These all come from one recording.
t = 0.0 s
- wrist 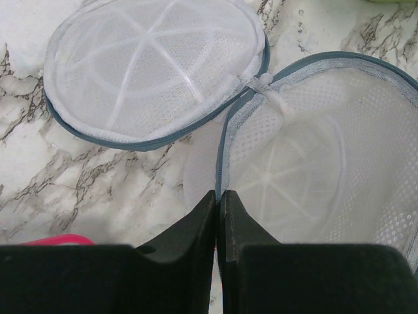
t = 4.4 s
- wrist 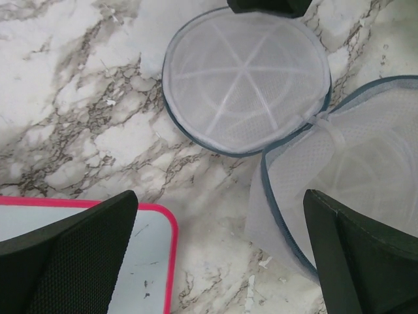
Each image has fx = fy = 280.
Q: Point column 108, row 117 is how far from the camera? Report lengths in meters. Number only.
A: 0.292
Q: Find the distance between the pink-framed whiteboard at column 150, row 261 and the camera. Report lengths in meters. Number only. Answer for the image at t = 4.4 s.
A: 0.243
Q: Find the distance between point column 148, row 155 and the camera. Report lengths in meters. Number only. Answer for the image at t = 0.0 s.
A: 0.256
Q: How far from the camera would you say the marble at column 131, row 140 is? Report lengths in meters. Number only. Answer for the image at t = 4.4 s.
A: 0.290
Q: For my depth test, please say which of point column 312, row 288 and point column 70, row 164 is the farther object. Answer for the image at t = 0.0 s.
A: point column 70, row 164
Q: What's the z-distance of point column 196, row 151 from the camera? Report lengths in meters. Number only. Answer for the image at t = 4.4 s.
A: 0.288
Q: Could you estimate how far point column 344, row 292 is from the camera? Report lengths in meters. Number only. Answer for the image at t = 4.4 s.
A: 0.093
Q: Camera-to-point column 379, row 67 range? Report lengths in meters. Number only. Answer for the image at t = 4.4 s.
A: 0.289
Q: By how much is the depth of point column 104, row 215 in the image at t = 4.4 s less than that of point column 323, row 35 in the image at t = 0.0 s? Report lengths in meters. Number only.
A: 0.171
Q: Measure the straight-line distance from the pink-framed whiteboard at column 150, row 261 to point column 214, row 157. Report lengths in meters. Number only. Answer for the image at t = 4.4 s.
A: 0.112
